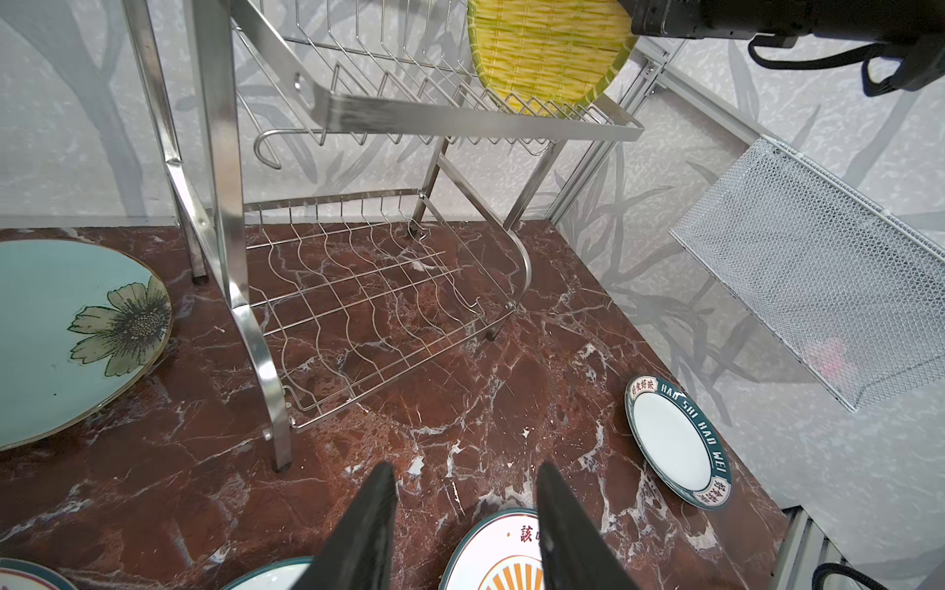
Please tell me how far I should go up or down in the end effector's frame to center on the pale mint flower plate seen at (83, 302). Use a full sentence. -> The up/down offset of the pale mint flower plate seen at (83, 302) from the tool axis, in gripper coordinates, is 6.2 centimeters down.
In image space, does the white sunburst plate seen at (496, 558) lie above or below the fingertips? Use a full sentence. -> In the picture, the white sunburst plate seen at (496, 558) is below the fingertips.
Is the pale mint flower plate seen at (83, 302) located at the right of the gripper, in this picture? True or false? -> False.
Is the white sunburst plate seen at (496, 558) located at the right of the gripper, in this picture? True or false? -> True.
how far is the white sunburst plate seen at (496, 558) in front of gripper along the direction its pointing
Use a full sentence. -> The approach depth from the fingertips to the white sunburst plate seen at (496, 558) is about 12.8 centimeters.
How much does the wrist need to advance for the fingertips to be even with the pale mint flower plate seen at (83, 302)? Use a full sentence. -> The along-axis distance from the fingertips to the pale mint flower plate seen at (83, 302) works out to 22.6 centimeters.
